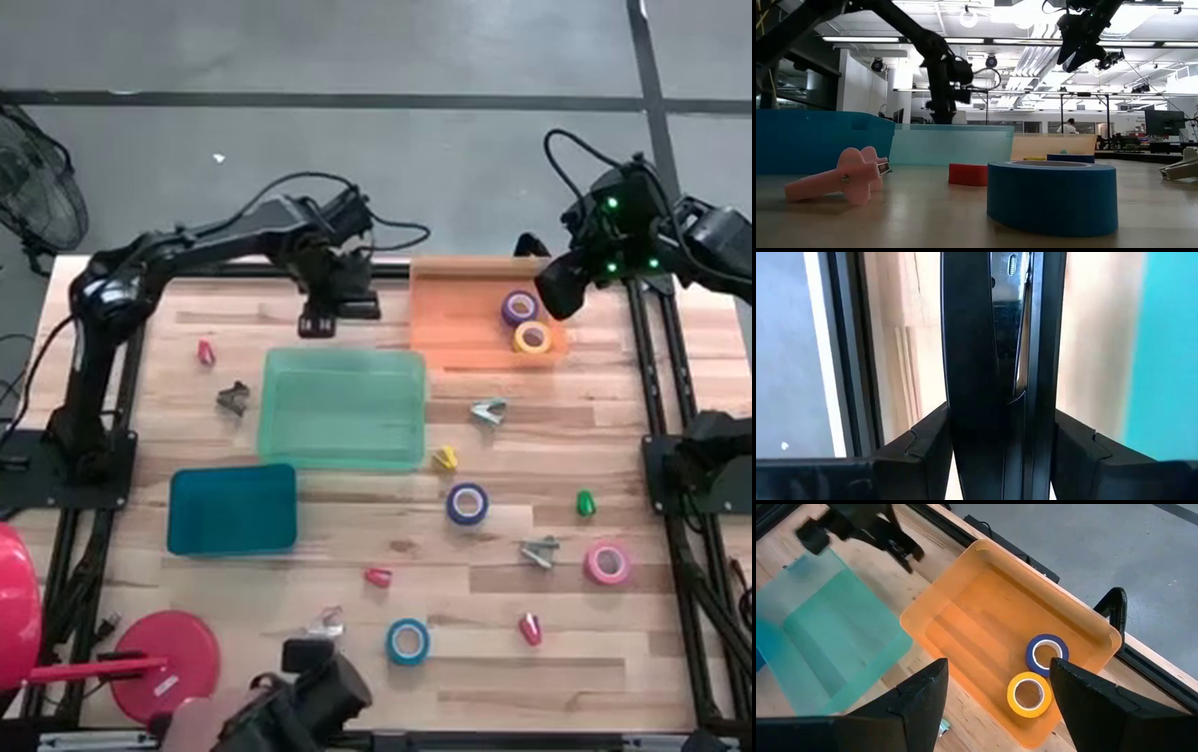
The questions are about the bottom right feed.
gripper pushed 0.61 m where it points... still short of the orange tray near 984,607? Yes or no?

No

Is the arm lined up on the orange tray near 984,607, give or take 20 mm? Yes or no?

No

